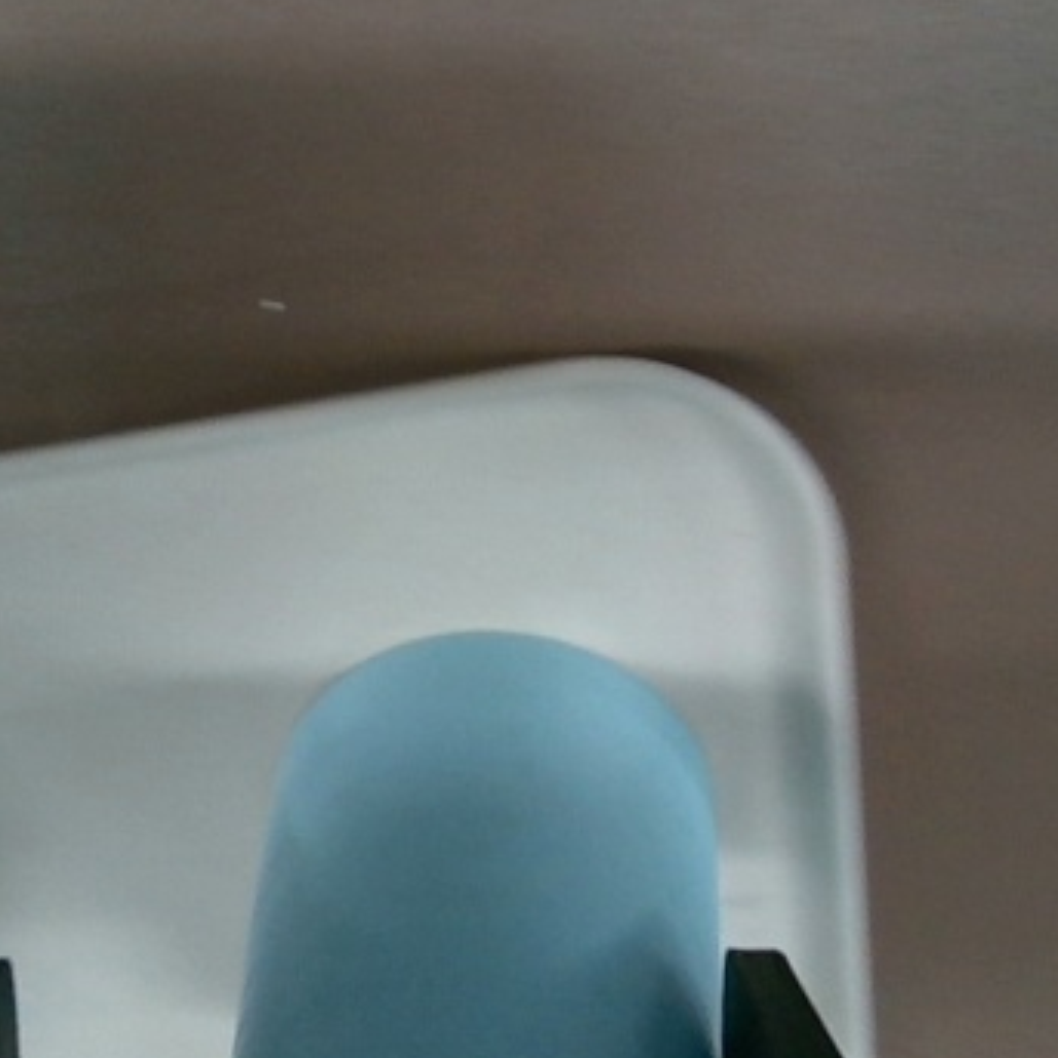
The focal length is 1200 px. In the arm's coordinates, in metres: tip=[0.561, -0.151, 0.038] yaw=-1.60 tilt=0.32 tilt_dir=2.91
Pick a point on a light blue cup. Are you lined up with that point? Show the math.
Light blue cup: pixel (479, 1028)
Spot straight below the gripper: (404, 796)
Error right in the picture ≈ 0.015 m
Error up in the picture ≈ 0.022 m, ignoring height (the point only appears below the landing spot because of the viewpoint)
Picture right, in the arm's axes = (cos(yaw), sin(yaw)) = (cos(-1.60), sin(-1.60)) = (-0.029, -1.000)
Picture up, in the arm's axes = (-sin(yaw), cos(yaw)) = (1.000, -0.029)
Move = error right * picture right + error up * picture up = 0.015 * (-0.029, -1.000) + 0.022 * (1.000, -0.029) = (0.022, -0.016) m
New position = tip + move = (0.561, -0.151) + (0.022, -0.016) = (0.583, -0.167) m
Distance to move = sqrt(0.022^2 + (-0.016)^2) = 0.027 m
Lined up (within 0.02 m)? 0.027 >= 0.02, so no
